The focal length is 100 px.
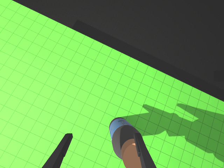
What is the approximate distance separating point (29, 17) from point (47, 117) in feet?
0.804

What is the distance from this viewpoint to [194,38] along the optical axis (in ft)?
4.022

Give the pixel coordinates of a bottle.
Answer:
[124,142]

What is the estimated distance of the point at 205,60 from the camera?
1.193m

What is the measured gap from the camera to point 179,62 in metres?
1.162

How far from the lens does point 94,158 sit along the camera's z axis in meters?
0.218

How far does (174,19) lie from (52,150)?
5.365ft

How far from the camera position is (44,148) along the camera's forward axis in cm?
21.3

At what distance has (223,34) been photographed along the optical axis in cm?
127.0

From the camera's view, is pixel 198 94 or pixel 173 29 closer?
pixel 198 94

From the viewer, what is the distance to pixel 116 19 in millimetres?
1174

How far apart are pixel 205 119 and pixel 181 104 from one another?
0.224 ft

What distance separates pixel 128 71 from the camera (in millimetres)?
254

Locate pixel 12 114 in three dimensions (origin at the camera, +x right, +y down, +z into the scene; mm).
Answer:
(-210, 65, 218)

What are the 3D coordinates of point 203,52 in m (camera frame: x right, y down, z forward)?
(1.080, -0.376, 1.209)

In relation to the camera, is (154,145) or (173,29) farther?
(173,29)

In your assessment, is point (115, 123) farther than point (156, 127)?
No

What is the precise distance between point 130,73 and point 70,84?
0.146 metres
